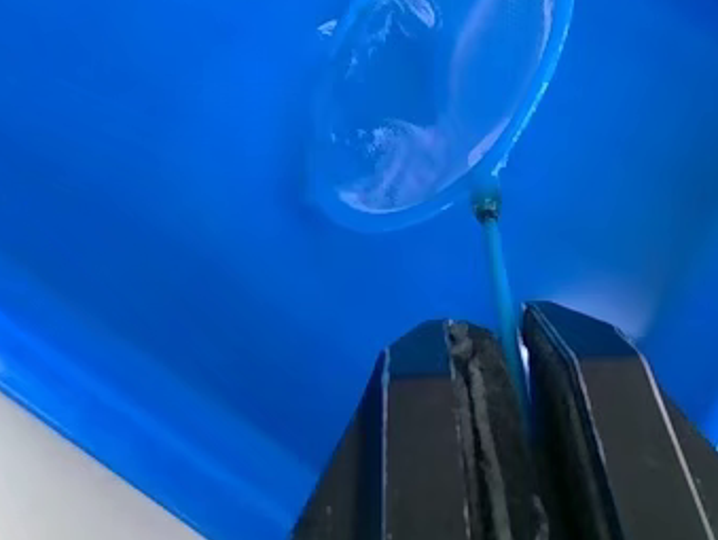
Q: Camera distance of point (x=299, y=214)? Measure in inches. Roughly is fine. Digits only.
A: 7
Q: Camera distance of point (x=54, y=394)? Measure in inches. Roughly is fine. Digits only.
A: 5
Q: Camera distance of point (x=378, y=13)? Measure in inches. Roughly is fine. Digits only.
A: 7
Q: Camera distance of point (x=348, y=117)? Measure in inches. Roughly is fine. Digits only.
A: 7
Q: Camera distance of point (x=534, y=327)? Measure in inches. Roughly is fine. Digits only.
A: 3
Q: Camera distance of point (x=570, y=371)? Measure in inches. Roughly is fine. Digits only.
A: 3
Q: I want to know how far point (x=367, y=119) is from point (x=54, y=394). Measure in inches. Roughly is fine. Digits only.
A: 3
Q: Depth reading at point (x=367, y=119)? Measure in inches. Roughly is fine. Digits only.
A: 7
